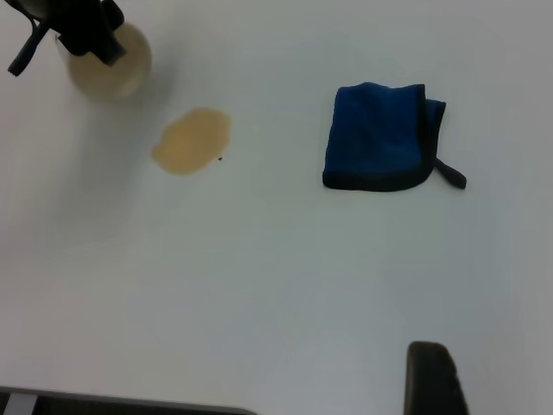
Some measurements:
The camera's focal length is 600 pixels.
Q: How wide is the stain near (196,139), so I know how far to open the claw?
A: 0.09 m
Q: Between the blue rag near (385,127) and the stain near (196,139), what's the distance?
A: 0.20 m
